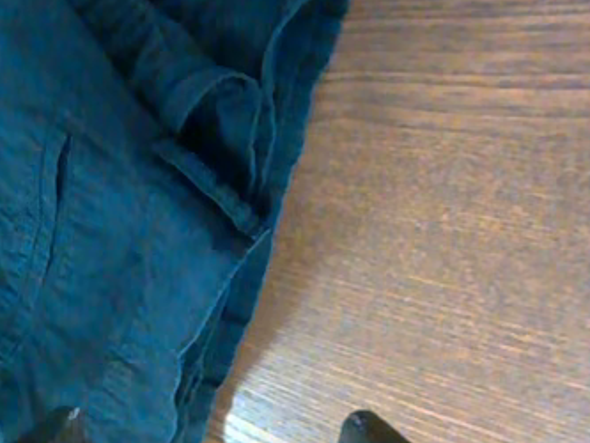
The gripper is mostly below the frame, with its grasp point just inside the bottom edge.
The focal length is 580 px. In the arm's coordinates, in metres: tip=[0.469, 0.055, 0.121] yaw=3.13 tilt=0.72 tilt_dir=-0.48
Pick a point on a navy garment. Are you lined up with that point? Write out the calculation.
Navy garment: pixel (103, 59)
Spot straight below the gripper: (445, 292)
Error right in the image ≈ -0.140 m
Error up in the image ≈ 0.087 m
Image right, in the arm's axes = (cos(yaw), sin(yaw)) = (cos(3.13), sin(3.13)) = (-1.000, 0.012)
Image up, in the arm's axes = (-sin(yaw), cos(yaw)) = (-0.012, -1.000)
Move = error right × image right + error up × image up = -0.140 × (-1.000, 0.012) + 0.087 × (-0.012, -1.000) = (0.139, -0.089) m
Target = tip + move = (0.469, 0.055) + (0.139, -0.089) = (0.608, -0.034) m
Distance to move = √(0.139² + (-0.089)²) = 0.165 m
Lined up (within 0.02 m)? 0.165 ≥ 0.02, so no
